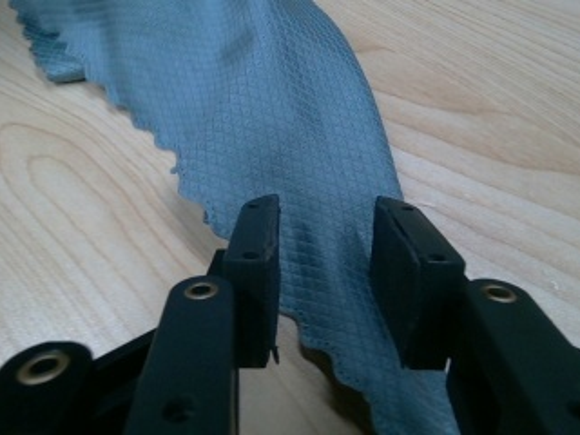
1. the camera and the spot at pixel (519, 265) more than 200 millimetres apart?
No
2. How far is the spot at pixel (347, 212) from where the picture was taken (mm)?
Looks like 101 millimetres.
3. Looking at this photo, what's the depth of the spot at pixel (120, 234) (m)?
Somewhere near 0.120 metres.
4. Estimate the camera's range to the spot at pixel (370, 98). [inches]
About 4.5 inches from the camera.
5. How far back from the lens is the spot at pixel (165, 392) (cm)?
Maybe 4.8 centimetres.
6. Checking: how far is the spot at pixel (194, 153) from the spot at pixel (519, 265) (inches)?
Roughly 4.0 inches in a straight line.
